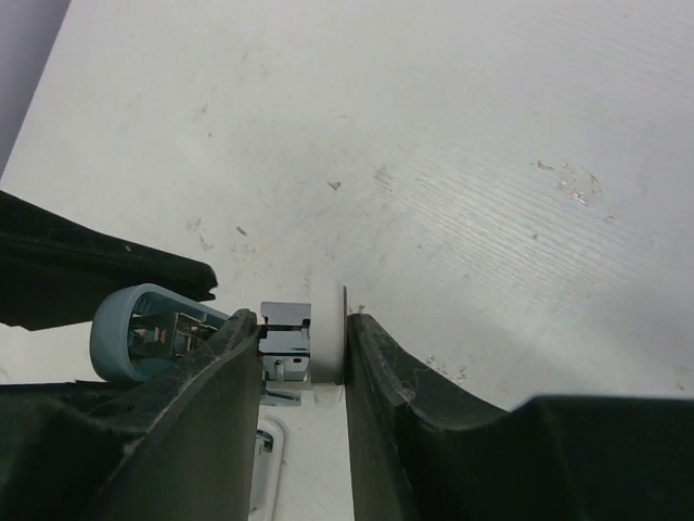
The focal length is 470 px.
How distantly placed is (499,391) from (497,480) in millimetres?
275

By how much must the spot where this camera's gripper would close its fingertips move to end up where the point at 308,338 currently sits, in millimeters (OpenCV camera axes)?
(4, 3, -22)

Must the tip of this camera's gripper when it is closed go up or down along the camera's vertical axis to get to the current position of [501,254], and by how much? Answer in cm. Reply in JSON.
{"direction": "up", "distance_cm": 2.2}

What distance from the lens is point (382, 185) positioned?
33.8cm

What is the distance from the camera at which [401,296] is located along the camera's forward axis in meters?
0.324

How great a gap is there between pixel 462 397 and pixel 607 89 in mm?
268

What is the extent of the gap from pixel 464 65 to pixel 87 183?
0.405 m

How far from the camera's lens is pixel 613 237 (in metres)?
0.272

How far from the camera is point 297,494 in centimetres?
34.7

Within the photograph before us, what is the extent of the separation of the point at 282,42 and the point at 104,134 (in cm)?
23.4

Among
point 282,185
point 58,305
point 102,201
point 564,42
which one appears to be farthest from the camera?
point 102,201

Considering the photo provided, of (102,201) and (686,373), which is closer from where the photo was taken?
(686,373)

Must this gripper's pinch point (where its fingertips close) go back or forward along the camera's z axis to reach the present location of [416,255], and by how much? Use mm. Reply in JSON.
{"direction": "forward", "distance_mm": 173}

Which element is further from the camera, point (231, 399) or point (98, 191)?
point (98, 191)

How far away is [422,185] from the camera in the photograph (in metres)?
0.325

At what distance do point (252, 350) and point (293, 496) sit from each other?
0.940ft

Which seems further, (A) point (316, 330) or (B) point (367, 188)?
(B) point (367, 188)

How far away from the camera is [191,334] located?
0.147 metres

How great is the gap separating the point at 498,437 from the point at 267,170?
368 mm

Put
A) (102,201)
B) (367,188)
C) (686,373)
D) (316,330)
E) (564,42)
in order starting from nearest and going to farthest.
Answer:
(316,330) → (686,373) → (564,42) → (367,188) → (102,201)

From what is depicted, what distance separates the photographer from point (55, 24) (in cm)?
57.1

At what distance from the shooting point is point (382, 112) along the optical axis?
0.343 metres

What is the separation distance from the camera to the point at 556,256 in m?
0.284

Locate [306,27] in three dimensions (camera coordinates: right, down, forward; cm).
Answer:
(-3.3, -18.9, 37.9)

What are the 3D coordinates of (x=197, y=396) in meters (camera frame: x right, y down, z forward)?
(-0.025, 0.023, 0.077)

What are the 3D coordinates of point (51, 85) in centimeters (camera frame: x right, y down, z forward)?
(-36.1, -21.4, 54.5)

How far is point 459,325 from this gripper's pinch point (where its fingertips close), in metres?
0.180
